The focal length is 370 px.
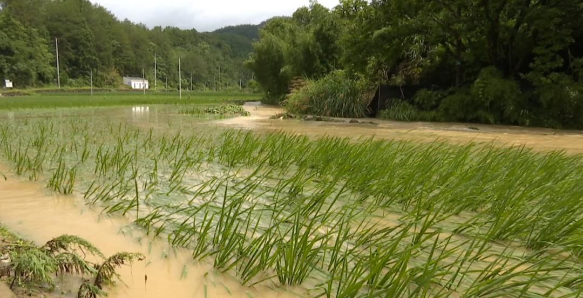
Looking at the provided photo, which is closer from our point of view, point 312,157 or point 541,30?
point 312,157

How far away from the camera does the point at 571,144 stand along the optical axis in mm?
7770

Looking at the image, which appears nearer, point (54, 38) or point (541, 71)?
point (541, 71)

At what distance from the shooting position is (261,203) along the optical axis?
9.95 feet

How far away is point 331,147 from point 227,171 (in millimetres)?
1356

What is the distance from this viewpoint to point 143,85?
67.1m

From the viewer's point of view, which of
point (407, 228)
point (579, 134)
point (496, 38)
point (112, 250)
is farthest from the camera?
point (496, 38)

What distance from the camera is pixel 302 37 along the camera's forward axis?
79.8ft

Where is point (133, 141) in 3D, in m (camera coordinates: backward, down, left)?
(-6.66, -0.14, 2.84)

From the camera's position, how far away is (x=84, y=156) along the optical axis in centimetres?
476

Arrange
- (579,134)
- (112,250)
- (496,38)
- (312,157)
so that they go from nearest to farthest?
(112,250) < (312,157) < (579,134) < (496,38)

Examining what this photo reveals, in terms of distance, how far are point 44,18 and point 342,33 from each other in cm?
6648

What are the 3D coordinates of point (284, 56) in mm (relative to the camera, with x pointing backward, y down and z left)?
(-27344, -6780, 537)

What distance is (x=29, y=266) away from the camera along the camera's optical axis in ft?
5.24

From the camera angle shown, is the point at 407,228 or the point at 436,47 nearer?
the point at 407,228

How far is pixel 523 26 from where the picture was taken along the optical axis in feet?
42.1

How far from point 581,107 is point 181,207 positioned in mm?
12298

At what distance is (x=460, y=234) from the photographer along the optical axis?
2416 millimetres

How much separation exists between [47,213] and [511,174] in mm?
3791

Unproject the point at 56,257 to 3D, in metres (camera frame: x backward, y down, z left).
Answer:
(-1.71, 0.50, 1.08)

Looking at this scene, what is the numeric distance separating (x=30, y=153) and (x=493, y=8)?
44.1 feet

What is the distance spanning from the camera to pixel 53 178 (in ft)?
11.0

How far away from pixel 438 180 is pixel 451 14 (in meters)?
12.6
